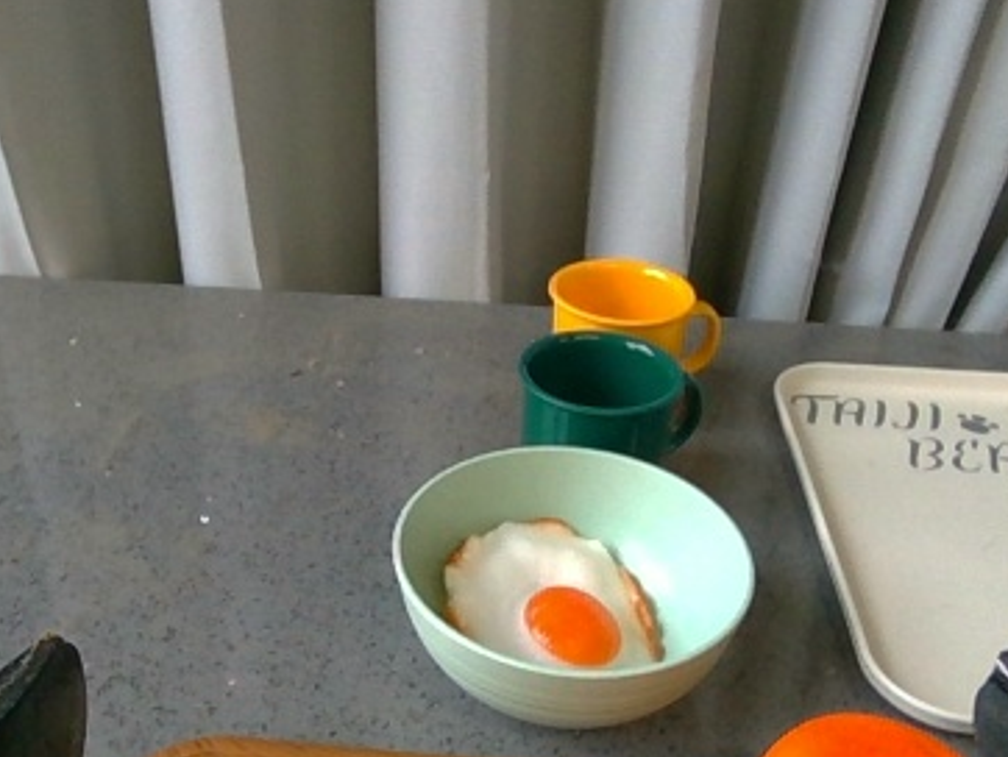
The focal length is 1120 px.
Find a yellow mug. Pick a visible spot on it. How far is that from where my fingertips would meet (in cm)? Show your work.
Where the fingertips would meet: at (518, 679), depth ≈ 10.2 cm
Yellow mug: at (625, 296), depth ≈ 61.3 cm
Forward = object depth - fingertip depth = 61.3 - 10.2 = 51.1 cm
Right of the fingertips ≈ 10.3 cm
Down from the fingertips ≈ -10.3 cm
Distance = √(forward² + right² + down²) = √(51.1² + 10.3² + (-10.3)²) = 53.1 cm
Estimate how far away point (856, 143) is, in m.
0.65
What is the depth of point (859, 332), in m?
0.69
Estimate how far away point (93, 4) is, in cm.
65.2
